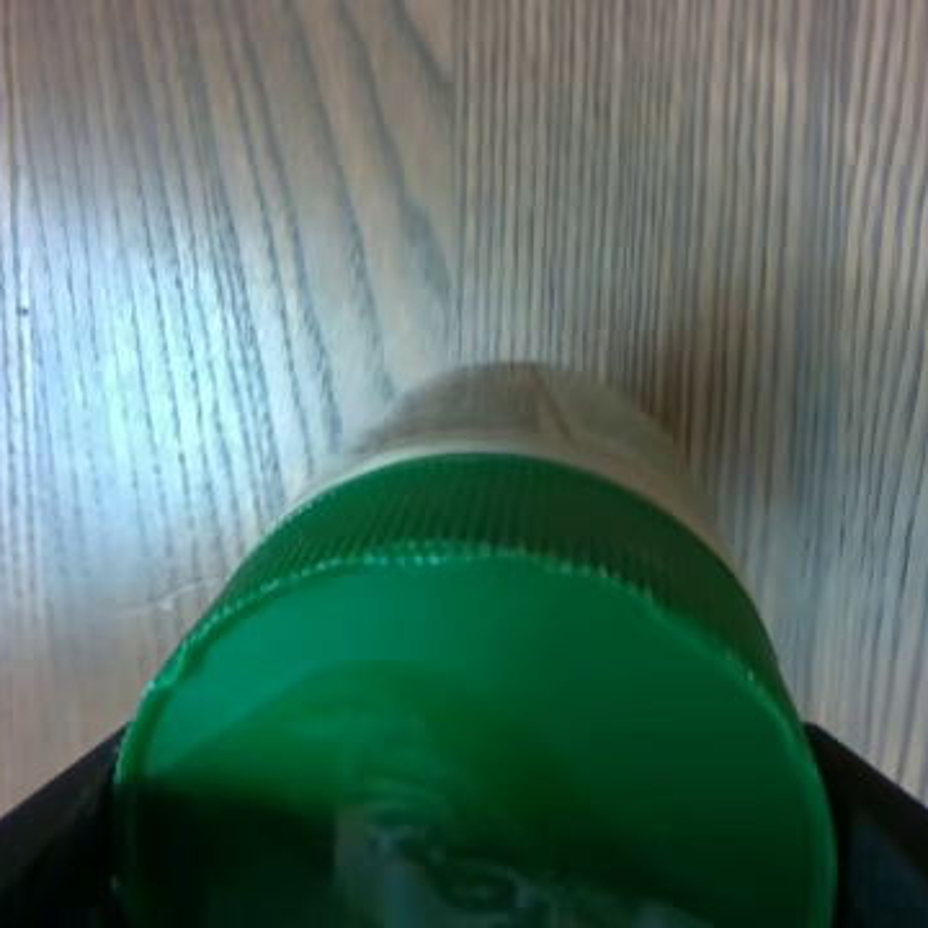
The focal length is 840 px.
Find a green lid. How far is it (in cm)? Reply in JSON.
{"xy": [475, 596], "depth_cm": 6.6}
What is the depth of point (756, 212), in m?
0.19
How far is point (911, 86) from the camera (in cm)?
18.2
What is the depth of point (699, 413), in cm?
20.0
